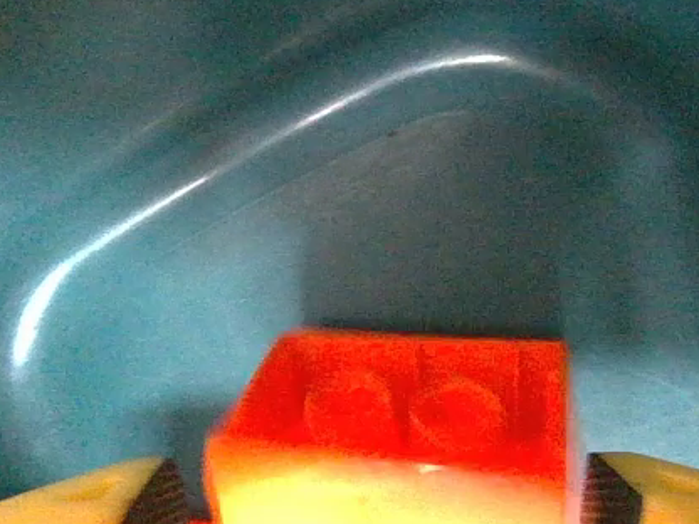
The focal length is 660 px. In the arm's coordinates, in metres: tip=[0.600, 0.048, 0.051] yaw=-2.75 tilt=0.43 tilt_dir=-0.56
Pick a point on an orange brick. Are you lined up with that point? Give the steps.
Orange brick: pixel (397, 439)
Spot straight below the gripper: (384, 486)
Error right in the image: about 0.002 m
Error up in the image: about 0.007 m
Image right, in the arm's axes = (cos(yaw), sin(yaw)) = (cos(-2.75), sin(-2.75)) = (-0.924, -0.382)
Image up, in the arm's axes = (-sin(yaw), cos(yaw)) = (0.382, -0.924)
Move = error right * image right + error up * image up = 0.002 * (-0.924, -0.382) + 0.007 * (0.382, -0.924) = (0.001, -0.007) m
Goal = tip + move = (0.600, 0.048) + (0.001, -0.007) = (0.601, 0.041) m
Length of the move = sqrt(0.001^2 + (-0.007)^2) = 0.007 m
Lined up (within 0.02 m)? 0.007 < 0.02, so yes
